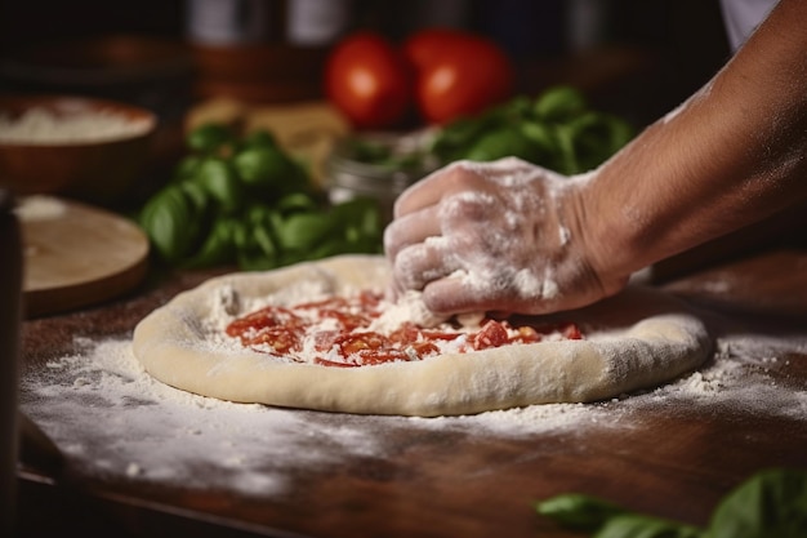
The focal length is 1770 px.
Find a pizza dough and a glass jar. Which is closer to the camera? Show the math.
Pizza dough: at (431, 382), depth ≈ 77.4 cm
Glass jar: at (377, 168), depth ≈ 106.0 cm
Depths: 77.4 < 106.0
Closer: pizza dough
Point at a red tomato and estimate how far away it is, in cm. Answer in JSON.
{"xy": [456, 72], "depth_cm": 125.5}
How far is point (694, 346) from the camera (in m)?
0.83
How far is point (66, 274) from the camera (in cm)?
90.3
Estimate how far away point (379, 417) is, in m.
0.77
